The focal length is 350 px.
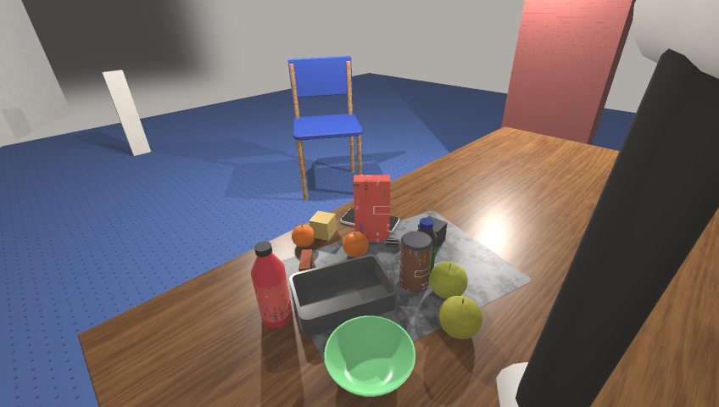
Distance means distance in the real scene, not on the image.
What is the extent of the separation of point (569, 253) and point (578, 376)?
25.11 inches

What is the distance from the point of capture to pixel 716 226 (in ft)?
3.074

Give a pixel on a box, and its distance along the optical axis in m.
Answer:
[372,206], 0.862 m

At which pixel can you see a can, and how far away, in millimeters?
(415, 261), 707 millimeters

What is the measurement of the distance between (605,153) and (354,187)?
1.164 metres

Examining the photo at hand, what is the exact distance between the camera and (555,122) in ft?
6.093

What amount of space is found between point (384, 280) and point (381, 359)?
0.599 feet

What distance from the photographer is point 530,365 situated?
36.0 centimetres

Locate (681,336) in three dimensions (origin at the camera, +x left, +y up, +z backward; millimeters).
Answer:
(-597, -246, -641)

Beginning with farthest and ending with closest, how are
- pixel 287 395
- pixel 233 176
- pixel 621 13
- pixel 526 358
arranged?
pixel 233 176 → pixel 621 13 → pixel 526 358 → pixel 287 395

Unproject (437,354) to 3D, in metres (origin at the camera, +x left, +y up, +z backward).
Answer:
(-0.141, -0.271, -0.622)

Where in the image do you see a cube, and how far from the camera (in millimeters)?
(323,225), 908 millimeters

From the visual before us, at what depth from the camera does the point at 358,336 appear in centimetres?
63.8

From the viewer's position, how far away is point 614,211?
24.7 centimetres

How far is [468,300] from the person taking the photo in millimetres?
637

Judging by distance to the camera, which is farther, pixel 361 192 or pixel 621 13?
pixel 621 13

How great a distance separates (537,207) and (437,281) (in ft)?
1.753

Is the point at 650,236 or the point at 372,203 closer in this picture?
the point at 650,236

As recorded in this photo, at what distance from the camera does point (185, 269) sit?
1.771m

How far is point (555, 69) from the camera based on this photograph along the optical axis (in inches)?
69.57

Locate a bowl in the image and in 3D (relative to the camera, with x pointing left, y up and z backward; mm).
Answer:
[370, 355], at (-19, -272, -618)
